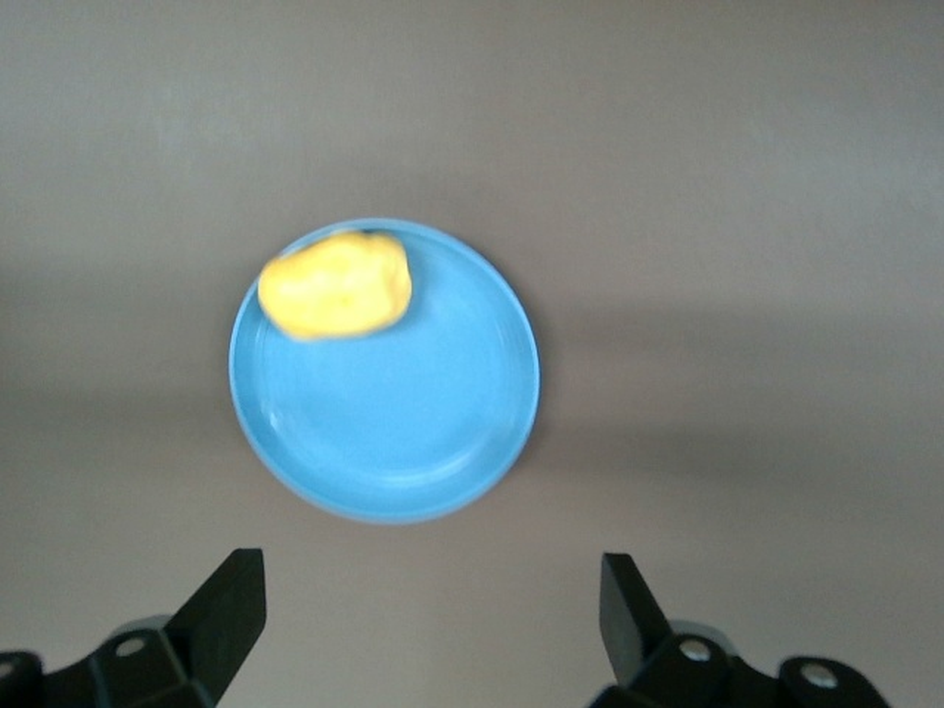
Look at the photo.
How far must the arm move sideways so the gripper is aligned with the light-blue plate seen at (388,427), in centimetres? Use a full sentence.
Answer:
With respect to the gripper tips, the lateral displacement of the light-blue plate seen at (388,427) is 4.6 cm to the left.
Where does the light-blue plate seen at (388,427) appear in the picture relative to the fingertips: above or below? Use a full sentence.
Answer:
The light-blue plate seen at (388,427) appears above the fingertips in the picture.
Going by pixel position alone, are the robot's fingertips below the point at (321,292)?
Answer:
Yes.
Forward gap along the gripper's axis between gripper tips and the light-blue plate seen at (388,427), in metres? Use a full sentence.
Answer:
Looking down the gripper's axis, the fingertips are behind the light-blue plate seen at (388,427) by 0.226 m.
